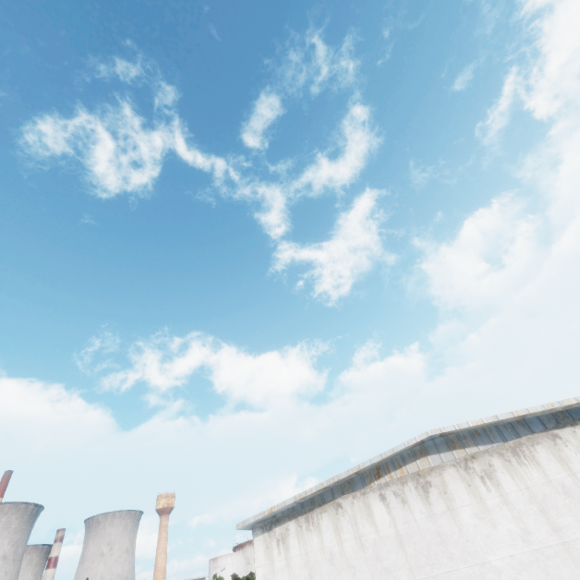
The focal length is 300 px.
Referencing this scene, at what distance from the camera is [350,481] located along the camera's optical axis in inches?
464

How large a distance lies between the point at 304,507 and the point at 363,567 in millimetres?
2742

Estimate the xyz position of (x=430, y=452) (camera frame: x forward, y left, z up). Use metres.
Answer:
(11.22, -5.36, -6.16)

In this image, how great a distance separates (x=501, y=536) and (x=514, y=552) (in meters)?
0.43

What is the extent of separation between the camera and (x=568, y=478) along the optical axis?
30.5 ft

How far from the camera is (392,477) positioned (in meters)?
11.3

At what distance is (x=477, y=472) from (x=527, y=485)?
4.50 feet

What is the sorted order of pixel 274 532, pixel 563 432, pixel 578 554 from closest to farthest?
1. pixel 578 554
2. pixel 563 432
3. pixel 274 532

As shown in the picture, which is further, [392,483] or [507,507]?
[392,483]

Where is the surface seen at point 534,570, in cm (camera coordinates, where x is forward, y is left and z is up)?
(858, -709, -813)

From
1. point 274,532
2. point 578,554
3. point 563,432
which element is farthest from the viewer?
point 274,532

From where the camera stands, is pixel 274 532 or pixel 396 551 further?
pixel 274 532

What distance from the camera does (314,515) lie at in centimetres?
1166

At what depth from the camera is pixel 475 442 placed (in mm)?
10813

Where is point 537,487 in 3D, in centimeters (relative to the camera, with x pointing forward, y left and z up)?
(950, -795, -635)

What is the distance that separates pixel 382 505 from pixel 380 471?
1.08m

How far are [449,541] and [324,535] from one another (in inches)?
169

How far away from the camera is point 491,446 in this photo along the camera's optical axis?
34.6 feet

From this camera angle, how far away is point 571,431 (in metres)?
9.89

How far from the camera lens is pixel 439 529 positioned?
32.5ft

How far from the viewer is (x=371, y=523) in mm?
10774

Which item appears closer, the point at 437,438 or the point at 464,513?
the point at 464,513

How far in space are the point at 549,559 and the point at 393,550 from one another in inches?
174
